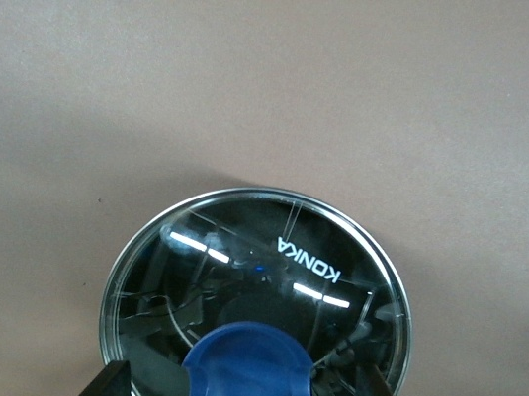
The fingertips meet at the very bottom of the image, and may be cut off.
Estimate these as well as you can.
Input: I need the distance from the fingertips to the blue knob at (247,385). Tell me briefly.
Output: Roughly 4 mm.
